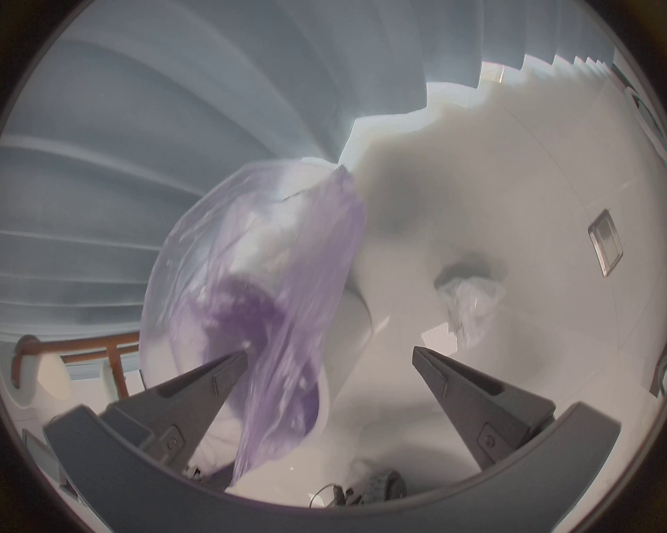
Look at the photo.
the spot at x=491, y=203 z distance from camera (cm): 25.3
the spot at x=442, y=243 distance from viewpoint (cm): 29.8
range to the spot at x=368, y=101 (cm): 29.1
the spot at x=485, y=319 camera distance (cm): 22.8
depth to the spot at x=365, y=413 (cm): 34.7
distance from camera to the spot at x=359, y=173 (cm): 37.2
depth at the spot at x=287, y=102 (cm): 20.7
